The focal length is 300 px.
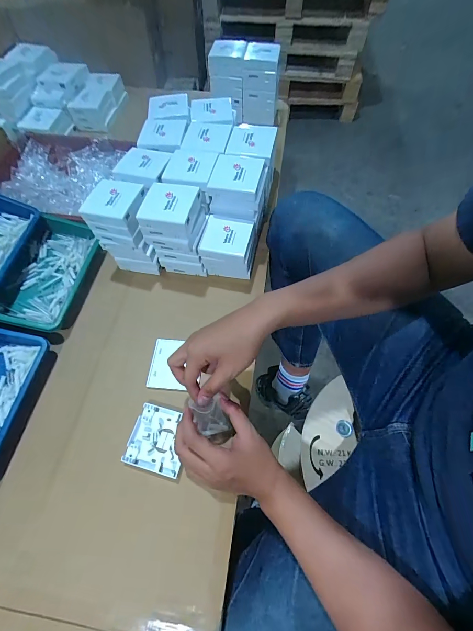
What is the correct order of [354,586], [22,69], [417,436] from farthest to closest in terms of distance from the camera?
[22,69], [417,436], [354,586]

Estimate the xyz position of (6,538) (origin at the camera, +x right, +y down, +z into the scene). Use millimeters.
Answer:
(-304, 294, 394)

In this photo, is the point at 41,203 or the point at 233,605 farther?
the point at 41,203

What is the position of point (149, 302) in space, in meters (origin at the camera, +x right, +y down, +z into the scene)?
(-0.165, -0.024, 0.567)

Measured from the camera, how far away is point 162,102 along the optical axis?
60.8 cm

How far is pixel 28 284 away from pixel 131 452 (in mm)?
369

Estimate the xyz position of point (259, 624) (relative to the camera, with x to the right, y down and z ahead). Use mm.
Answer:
(28, 370, 356)

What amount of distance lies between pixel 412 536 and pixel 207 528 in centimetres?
24.8

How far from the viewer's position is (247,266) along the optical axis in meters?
0.55

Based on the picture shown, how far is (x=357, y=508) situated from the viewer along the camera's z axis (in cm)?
37.6

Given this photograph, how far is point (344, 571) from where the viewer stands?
0.30 metres

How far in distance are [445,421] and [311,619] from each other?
27.0cm

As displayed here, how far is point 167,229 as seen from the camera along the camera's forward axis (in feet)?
1.59

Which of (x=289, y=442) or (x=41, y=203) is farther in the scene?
(x=289, y=442)

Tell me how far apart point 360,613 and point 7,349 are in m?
0.59

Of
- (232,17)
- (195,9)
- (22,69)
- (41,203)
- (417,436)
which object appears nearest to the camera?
(417,436)

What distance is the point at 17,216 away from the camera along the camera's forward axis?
57.9 centimetres

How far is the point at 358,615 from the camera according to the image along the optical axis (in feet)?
0.91

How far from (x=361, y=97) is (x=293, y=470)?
2664 millimetres

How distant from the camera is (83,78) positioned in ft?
2.44

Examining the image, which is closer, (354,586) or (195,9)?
(354,586)

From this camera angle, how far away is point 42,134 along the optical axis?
2.336 ft

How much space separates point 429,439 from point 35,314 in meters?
0.63
